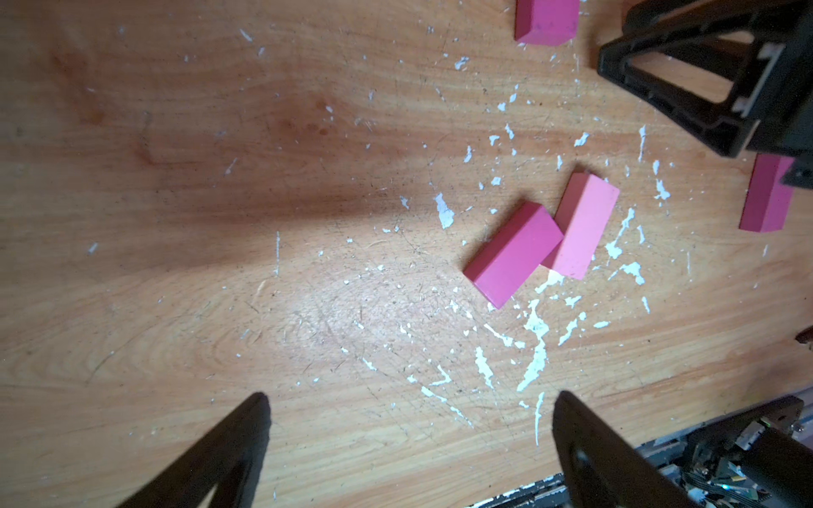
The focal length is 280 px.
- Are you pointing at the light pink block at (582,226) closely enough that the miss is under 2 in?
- no
